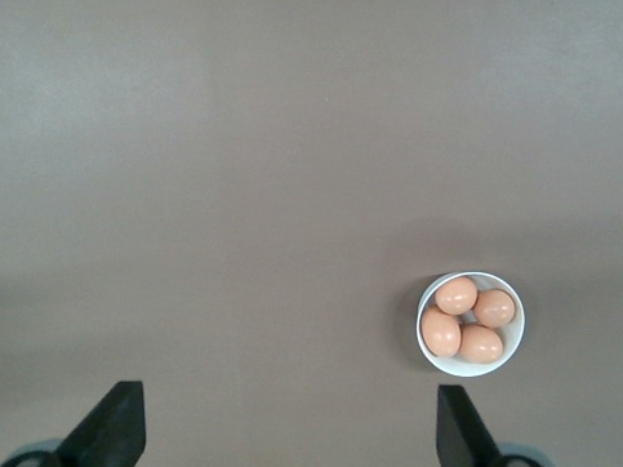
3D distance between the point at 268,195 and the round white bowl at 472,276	244 mm
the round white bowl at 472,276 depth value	551 mm
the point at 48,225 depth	560 mm
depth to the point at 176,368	590 mm
